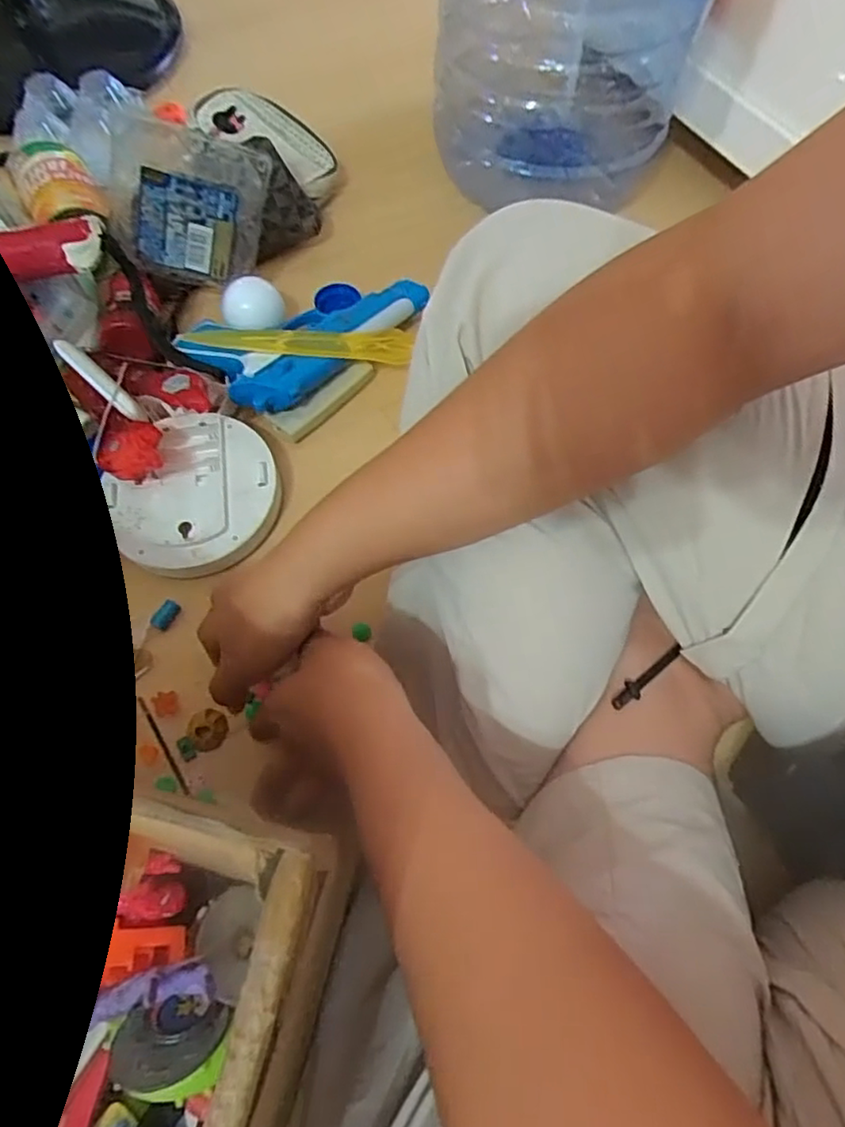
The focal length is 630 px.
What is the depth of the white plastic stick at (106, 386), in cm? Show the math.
Edge pixels: (56, 340), (143, 421)
True size ≈ 9.3 cm
Size in the image = √((143 - 56)² + (421 - 340)²) = 119 px
Depth = focal length · true size / size in the image = 630 · 9.3 / 119 = 49.2 cm
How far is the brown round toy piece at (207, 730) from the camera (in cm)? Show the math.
Edge pixels: (208, 707), (208, 752)
True size ≈ 3.1 cm
Size in the image = 752 - 707 = 45 px
Depth = focal length · true size / size in the image = 630 · 3.1 / 45 = 43.4 cm
